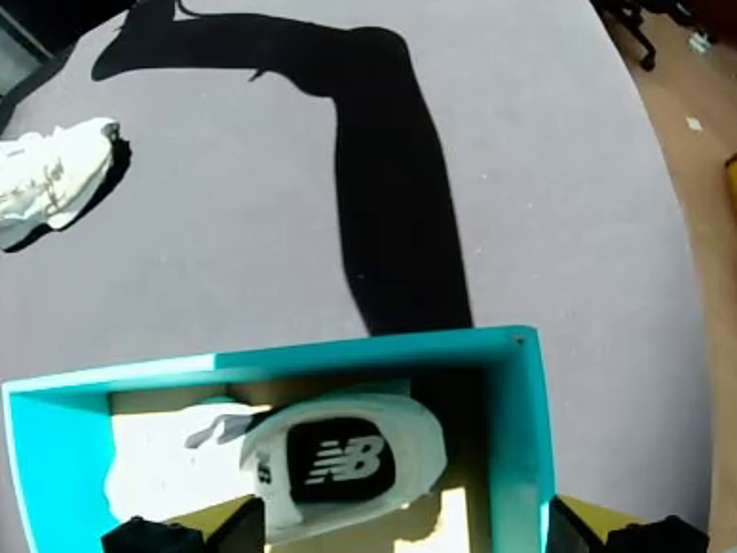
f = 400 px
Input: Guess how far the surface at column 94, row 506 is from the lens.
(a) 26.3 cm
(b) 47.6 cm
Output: a
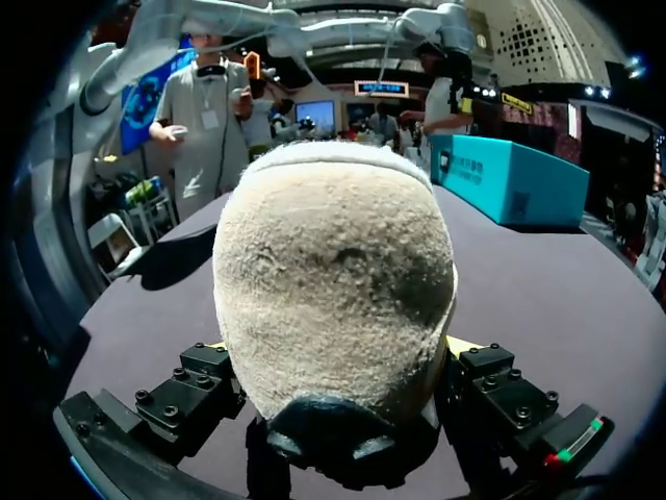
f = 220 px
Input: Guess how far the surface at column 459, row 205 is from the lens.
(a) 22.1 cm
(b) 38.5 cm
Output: b
